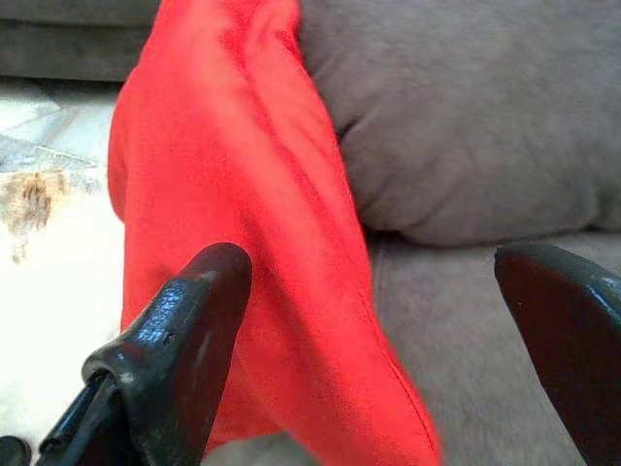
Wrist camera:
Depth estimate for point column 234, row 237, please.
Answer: 0.124 meters
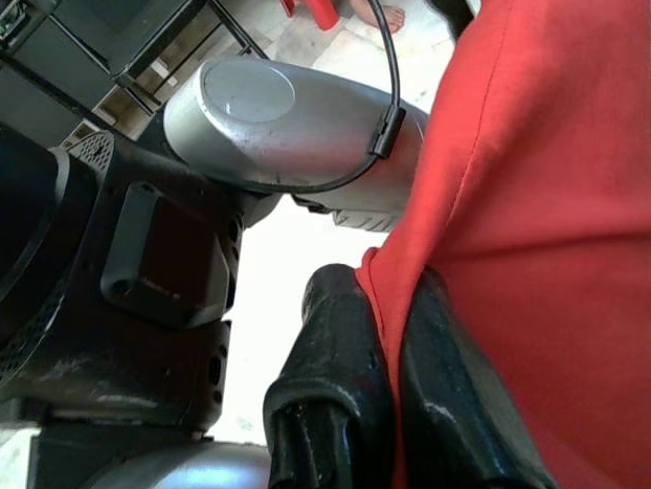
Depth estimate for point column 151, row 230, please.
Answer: 0.159 meters
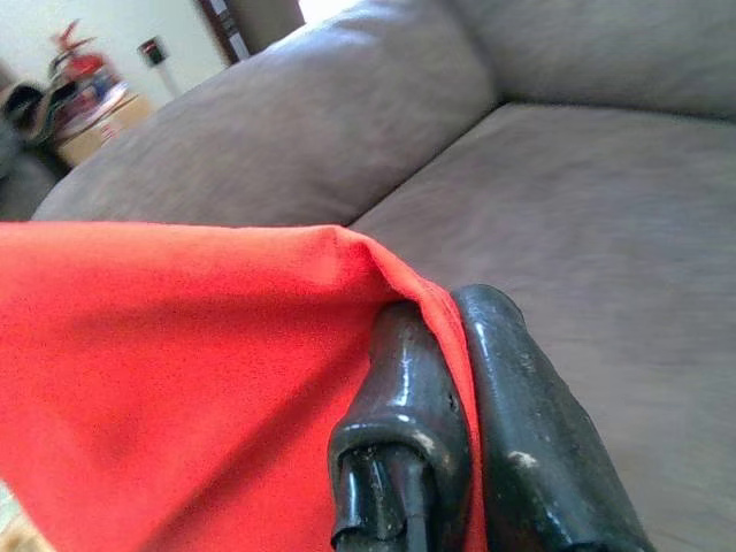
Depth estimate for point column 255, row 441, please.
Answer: 0.100 meters
